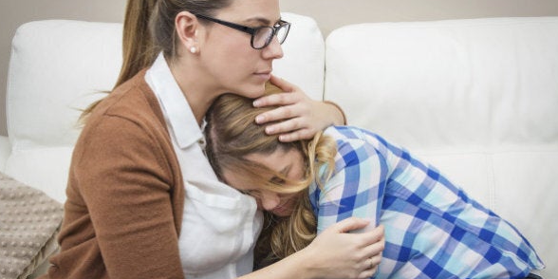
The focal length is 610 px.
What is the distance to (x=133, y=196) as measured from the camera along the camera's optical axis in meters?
1.04

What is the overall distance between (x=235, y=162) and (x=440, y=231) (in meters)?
0.45

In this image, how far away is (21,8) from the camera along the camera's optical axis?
2.04 metres

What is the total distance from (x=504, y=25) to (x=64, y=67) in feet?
4.05

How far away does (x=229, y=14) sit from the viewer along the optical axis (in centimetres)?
110

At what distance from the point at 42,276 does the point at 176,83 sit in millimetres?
497

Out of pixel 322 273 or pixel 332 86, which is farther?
pixel 332 86

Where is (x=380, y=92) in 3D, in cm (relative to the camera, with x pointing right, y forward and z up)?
(27, 164, 13)

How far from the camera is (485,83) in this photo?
1.64 meters

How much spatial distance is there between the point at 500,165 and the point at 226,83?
85cm

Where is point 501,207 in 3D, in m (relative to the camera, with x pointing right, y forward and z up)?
(0.58, 1.59, -0.18)

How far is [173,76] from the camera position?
1201 millimetres

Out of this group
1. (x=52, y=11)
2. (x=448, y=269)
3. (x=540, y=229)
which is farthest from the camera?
(x=52, y=11)

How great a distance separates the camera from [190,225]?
117cm

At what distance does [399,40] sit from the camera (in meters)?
1.68

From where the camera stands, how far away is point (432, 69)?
5.37ft

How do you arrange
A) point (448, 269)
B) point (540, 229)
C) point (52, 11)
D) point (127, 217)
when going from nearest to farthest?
1. point (127, 217)
2. point (448, 269)
3. point (540, 229)
4. point (52, 11)

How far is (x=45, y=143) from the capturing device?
174 cm

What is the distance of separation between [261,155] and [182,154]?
15 cm

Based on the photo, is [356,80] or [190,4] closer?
[190,4]

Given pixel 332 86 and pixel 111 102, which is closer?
pixel 111 102

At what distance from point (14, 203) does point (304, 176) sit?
0.75m

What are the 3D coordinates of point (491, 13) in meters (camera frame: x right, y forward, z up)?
(0.68, 1.95, 0.40)
